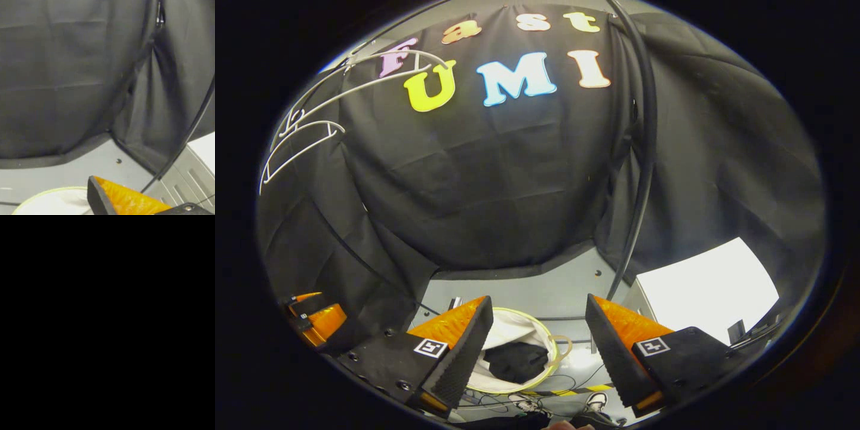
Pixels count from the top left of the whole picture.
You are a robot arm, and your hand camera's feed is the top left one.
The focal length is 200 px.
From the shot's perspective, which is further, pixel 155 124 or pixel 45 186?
pixel 155 124

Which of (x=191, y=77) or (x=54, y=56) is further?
(x=191, y=77)

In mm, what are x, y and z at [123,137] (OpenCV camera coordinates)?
(125, 249, 1412)

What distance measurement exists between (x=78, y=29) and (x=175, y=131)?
94.2 centimetres

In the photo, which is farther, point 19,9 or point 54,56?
point 54,56

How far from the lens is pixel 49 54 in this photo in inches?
35.70

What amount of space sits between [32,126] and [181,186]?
90.9 cm

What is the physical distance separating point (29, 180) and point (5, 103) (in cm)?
55.3

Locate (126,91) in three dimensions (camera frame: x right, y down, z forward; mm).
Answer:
(141, -121, 1371)

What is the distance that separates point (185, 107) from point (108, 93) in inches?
20.75

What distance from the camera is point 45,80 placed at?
97.4cm

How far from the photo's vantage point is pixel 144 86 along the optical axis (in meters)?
1.373

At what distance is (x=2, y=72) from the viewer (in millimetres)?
837

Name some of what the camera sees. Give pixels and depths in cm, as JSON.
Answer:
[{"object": "grey floor", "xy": [41, 174], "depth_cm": 108.6}]

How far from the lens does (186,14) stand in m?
1.046

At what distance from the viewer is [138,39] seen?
1172 millimetres

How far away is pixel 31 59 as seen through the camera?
875 millimetres

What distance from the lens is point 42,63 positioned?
917 mm
